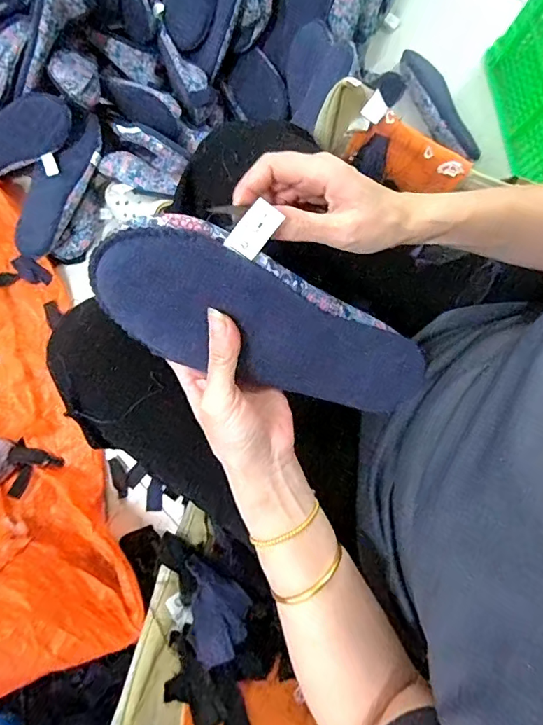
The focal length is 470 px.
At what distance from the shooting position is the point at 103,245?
0.26 metres

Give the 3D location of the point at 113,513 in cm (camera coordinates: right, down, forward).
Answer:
(-26.3, 23.7, 81.6)

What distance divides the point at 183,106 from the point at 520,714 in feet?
2.72

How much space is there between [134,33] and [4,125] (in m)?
0.28

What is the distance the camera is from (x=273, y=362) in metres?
0.33

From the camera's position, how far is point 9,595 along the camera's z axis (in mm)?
661

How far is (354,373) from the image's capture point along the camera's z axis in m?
0.36

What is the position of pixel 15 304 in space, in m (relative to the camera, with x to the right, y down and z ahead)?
(-0.450, -0.109, 0.806)

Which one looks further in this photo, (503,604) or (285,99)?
(285,99)

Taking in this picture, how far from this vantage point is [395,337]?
1.173ft

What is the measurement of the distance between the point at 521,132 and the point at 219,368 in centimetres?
83.1

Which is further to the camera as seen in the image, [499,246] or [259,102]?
[259,102]

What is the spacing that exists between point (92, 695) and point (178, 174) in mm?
781

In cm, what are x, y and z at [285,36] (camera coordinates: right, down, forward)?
(2.4, -57.4, 73.6)

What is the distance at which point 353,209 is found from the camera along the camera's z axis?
0.29 m

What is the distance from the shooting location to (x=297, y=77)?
741mm

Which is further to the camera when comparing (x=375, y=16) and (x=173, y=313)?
(x=375, y=16)

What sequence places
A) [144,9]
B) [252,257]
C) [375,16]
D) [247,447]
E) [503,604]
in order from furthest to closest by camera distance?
[375,16]
[144,9]
[247,447]
[252,257]
[503,604]

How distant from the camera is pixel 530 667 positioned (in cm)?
21.6

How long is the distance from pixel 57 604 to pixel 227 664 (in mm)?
354

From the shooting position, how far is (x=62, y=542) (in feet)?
2.55

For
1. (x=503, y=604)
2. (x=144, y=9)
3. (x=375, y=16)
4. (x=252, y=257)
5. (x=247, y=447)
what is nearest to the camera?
(x=503, y=604)

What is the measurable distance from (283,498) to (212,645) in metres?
0.18
